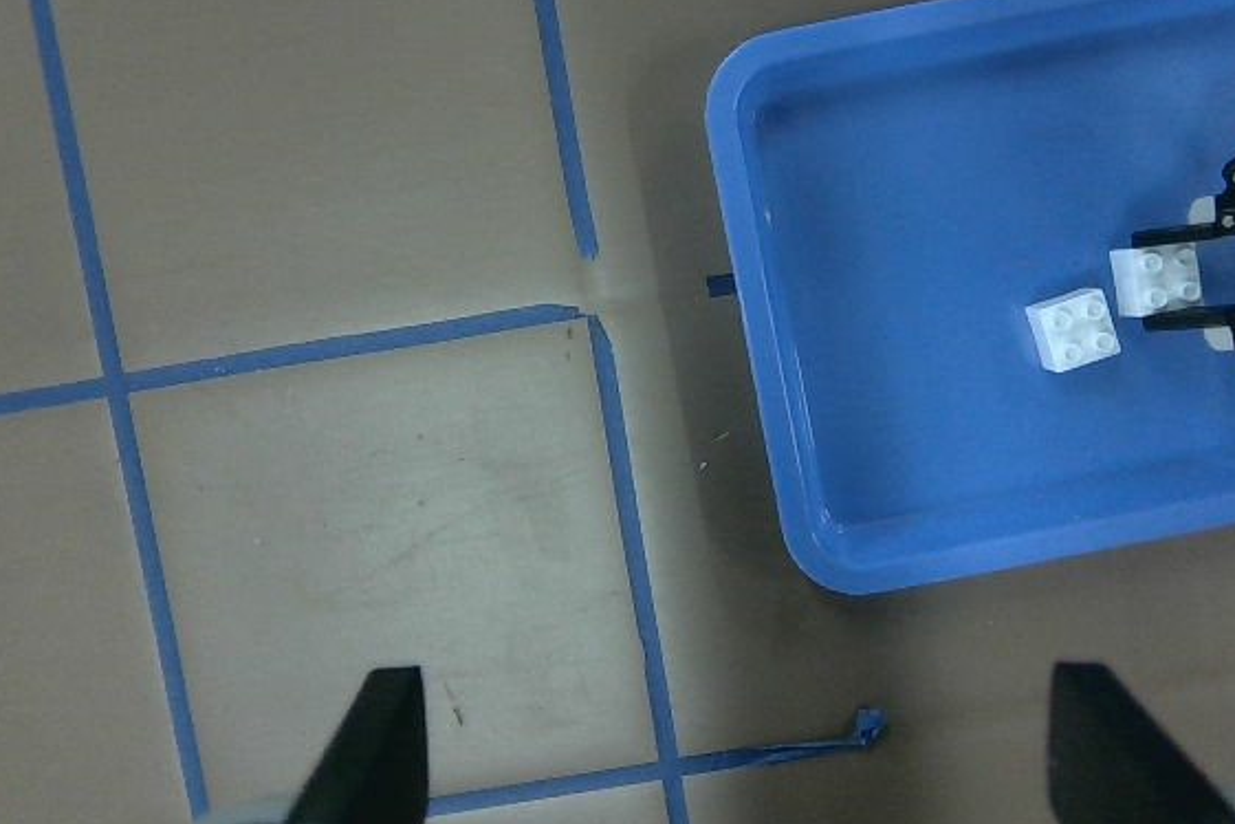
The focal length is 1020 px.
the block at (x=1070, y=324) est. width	36 millimeters
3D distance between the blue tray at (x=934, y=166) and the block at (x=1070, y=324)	100 millimeters
